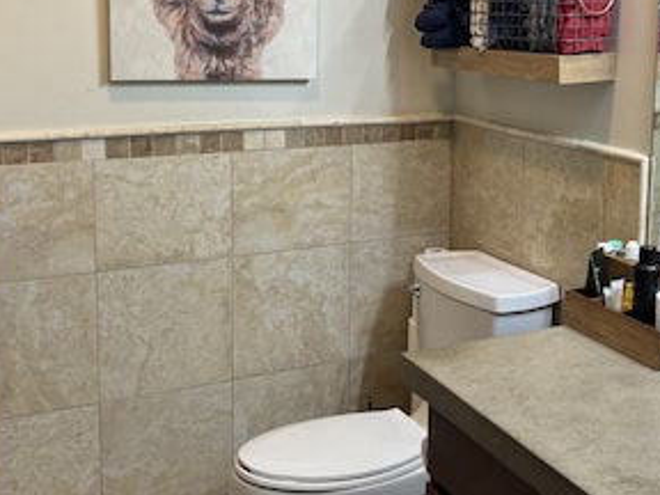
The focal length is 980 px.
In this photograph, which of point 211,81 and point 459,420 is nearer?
point 459,420

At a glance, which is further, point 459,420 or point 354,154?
point 354,154

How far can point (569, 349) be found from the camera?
6.44 ft

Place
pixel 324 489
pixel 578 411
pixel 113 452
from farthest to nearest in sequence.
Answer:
1. pixel 113 452
2. pixel 324 489
3. pixel 578 411

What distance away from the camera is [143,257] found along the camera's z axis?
262cm

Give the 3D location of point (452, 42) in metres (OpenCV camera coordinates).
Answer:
(0.33, -0.55, 2.59)

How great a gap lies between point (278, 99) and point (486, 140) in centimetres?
59

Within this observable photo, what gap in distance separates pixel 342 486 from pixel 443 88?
3.92 ft

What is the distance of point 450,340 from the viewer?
2505 millimetres

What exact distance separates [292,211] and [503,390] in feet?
3.68

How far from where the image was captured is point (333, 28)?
2.68 metres

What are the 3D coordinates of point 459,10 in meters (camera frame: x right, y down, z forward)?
(0.35, -0.64, 2.57)

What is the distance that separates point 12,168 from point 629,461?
5.34 ft

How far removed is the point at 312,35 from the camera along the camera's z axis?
264 centimetres

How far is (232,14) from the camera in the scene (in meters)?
2.54

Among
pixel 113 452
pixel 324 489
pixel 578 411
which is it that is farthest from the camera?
pixel 113 452

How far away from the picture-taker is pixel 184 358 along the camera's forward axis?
272 cm

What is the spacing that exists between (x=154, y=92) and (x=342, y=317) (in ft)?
2.73

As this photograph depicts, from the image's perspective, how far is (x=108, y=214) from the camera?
2.56 m

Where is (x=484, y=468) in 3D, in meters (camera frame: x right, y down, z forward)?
(0.27, 0.37, 1.69)

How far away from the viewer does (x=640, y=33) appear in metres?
2.07

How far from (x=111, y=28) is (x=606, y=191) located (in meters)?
1.27
